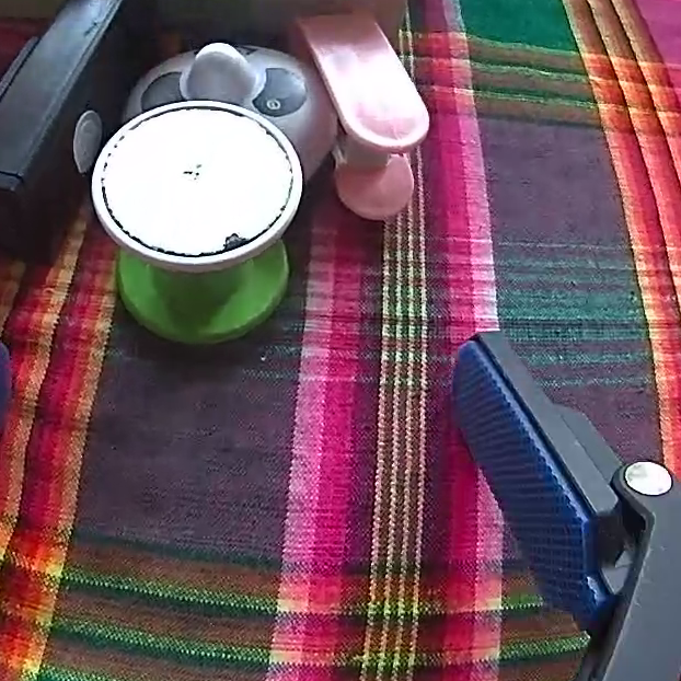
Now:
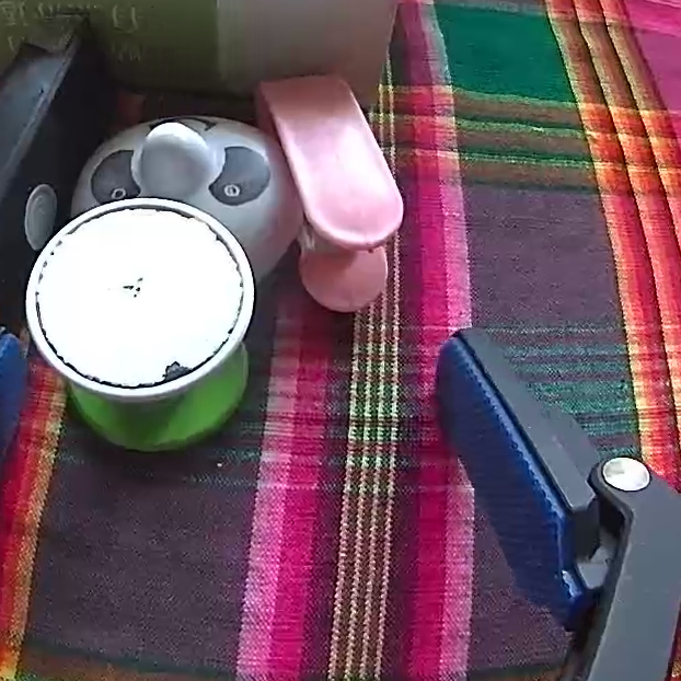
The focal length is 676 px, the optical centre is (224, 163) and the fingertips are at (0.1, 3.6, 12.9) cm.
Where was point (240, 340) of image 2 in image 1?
[288, 222]
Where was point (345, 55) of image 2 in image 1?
out of view
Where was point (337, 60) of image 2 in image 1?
out of view
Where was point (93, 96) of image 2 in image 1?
[137, 34]
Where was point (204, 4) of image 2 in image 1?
out of view
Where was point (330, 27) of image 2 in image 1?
out of view
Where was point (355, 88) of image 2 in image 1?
[381, 22]
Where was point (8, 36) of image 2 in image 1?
out of view
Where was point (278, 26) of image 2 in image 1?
out of view
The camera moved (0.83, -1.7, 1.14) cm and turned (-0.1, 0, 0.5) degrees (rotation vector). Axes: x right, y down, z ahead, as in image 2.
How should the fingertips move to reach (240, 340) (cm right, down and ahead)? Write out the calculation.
In image 1: (288, 222)
Lens distortion: small
Without the rotation = (288, 222) rotated by (0.1, 0, -0.5) degrees = (288, 220)
Parallax in y = 220 - 340 = -120 px
Pixels from centre = 220 - 163 = 57 px
Depth = (focal length · move down - pixels from centre · move ahead) / parallax = (676 · (-1.7) - 57 · 1.14) / (-120) = (-1149.2 - 64.98) / (-120) = -1214.18 / (-120) = 10.1 cm
Right of the camera = (x - centre x) · depth / focal length = (240 - 224) · 10.1 / 676 = 0.2 cm
Down from the camera = (y - centre y) · depth / focal length = (340 - 163) · 10.1 / 676 = 2.6 cm
From the fingertips = (right, down, depth) - fingertips = (0.2, 2.6, 10.1) - (0.1, 3.6, 12.9) = (0.1, -1.0, -2.8) cm
If I closed now, would that point be between the fingertips? maybe
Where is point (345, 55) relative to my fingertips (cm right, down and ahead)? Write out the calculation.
In image 1: out of view, so can't triangulate
Depth ≈ 14.7 cm
Right of the camera = (x - centre x) · depth / focal length = (345 - 224) · 14.7 / 676 = 2.6 cm
Down from the camera = (y - centre y) · depth / focal length = (55 - 163) · 14.7 / 676 = -2.3 cm
From the fingertips = (right, down, depth) - fingertips = (2.6, -2.3, 14.7) - (0.1, 3.6, 12.9) = (2.5, -5.9, 1.8) cm
If I closed now, would that point be between the fingertips? no
